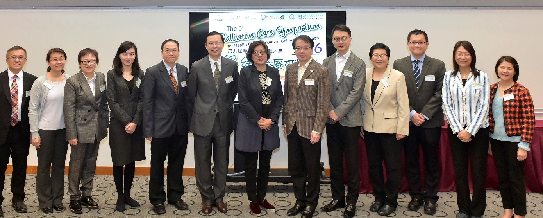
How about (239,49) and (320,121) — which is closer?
(320,121)

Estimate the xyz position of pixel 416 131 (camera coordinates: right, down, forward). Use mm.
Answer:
(1269, 196, 3290)

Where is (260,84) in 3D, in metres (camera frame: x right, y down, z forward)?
(-0.09, -0.20, 3.05)

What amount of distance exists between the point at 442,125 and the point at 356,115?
0.78 m

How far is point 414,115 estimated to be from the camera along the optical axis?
3165 mm

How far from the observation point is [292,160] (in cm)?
311

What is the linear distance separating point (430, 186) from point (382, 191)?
436 millimetres

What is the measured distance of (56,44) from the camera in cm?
453

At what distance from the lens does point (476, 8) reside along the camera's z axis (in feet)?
14.8

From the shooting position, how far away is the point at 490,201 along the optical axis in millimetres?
3600

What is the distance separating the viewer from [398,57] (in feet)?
14.9

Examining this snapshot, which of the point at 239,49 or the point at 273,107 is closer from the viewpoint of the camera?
the point at 273,107

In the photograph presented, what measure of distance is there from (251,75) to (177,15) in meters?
1.95

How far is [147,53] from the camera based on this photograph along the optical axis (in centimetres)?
456

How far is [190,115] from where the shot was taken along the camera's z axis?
10.6 ft

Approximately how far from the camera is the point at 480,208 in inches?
118

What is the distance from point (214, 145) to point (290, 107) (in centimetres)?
76

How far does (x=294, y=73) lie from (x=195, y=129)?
3.14 feet

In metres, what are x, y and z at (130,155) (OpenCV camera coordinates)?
(-1.22, 0.40, 3.15)

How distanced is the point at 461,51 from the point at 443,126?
3.50ft

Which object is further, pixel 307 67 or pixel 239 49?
pixel 239 49
